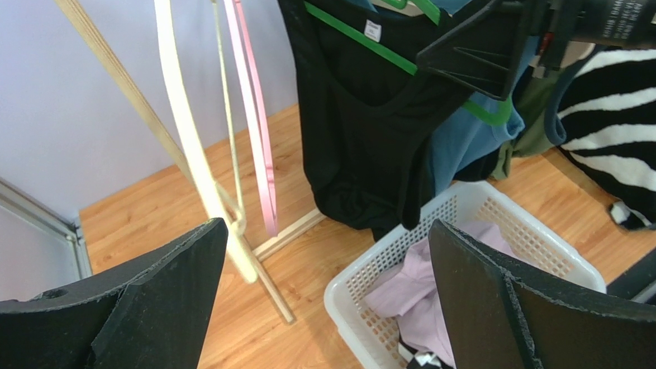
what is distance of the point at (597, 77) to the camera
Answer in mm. Roughly 640 millimetres.
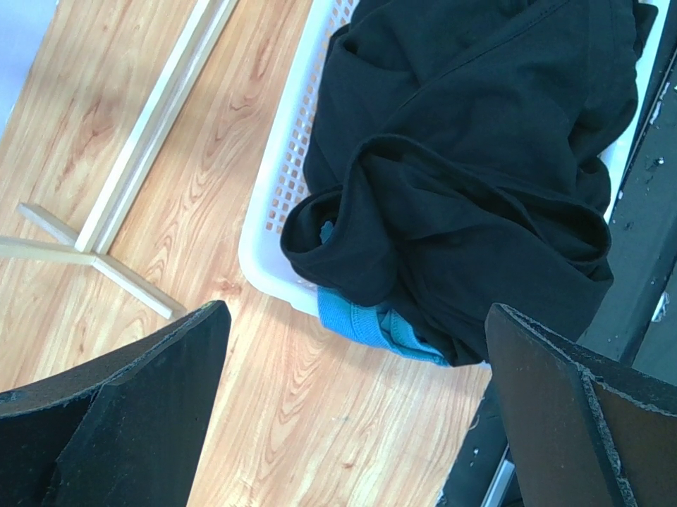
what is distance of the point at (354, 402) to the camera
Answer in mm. Roughly 449 millimetres.
